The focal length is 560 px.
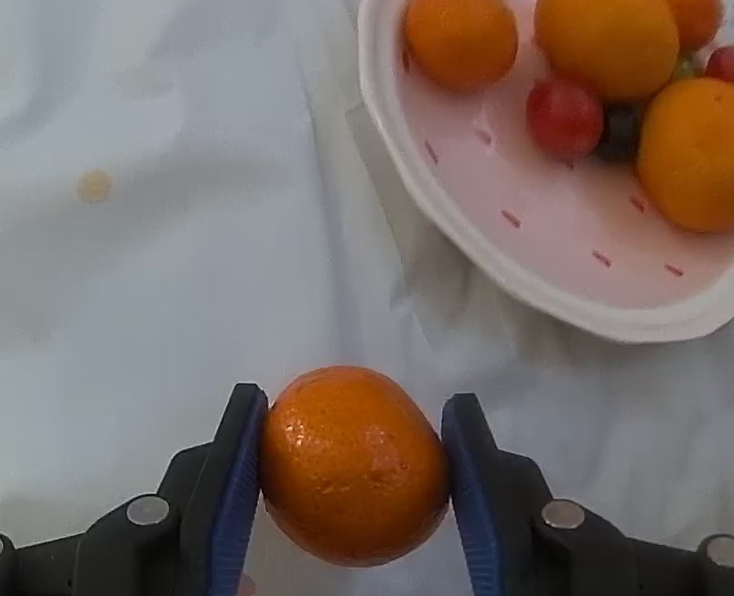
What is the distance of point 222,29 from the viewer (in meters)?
0.180

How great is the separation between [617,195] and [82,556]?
0.702ft

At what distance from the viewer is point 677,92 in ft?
0.600

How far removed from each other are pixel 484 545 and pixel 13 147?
0.574 feet

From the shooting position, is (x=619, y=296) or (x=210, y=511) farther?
(x=619, y=296)

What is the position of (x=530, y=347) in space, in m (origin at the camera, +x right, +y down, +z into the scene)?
(0.055, 0.017, 0.184)

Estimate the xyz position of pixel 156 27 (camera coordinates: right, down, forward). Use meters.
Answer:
(-0.074, -0.094, 0.172)

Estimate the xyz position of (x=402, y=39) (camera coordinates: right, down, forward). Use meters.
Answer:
(0.013, -0.094, 0.190)

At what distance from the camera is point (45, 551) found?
0.233 feet

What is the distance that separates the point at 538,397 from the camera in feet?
0.592

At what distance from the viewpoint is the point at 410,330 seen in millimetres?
175

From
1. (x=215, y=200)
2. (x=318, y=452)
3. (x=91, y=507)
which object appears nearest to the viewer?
(x=318, y=452)

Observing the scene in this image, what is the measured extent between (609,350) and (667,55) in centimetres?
11.7

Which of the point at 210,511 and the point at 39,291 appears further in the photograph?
the point at 39,291

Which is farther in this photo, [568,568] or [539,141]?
[539,141]

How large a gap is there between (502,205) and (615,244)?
0.049 meters

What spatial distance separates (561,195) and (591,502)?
0.114 m

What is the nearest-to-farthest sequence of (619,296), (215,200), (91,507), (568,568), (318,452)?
(568,568), (318,452), (91,507), (215,200), (619,296)

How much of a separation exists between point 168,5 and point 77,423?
0.478ft

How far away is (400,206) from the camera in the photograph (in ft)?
0.601

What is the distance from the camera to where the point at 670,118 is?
18.1cm

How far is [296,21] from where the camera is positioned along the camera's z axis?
192mm

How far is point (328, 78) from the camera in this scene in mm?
189
